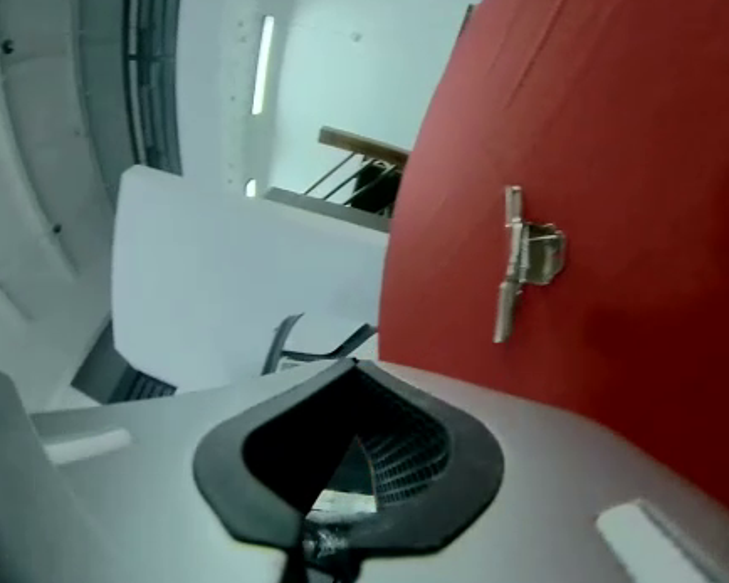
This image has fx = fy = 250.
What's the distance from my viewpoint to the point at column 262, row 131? 3065 mm
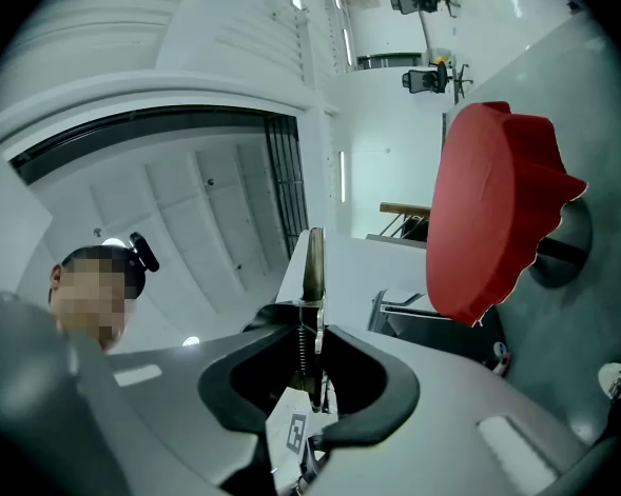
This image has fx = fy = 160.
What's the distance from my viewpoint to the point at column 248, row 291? 6865 mm
